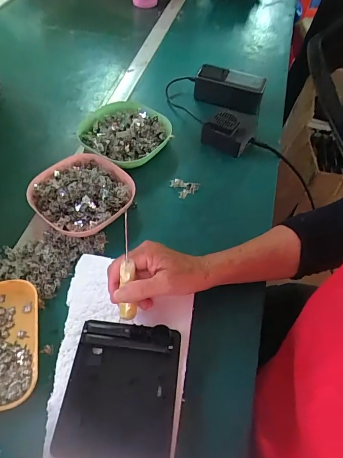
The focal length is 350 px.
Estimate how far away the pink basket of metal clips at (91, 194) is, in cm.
52.1
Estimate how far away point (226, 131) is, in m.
0.597
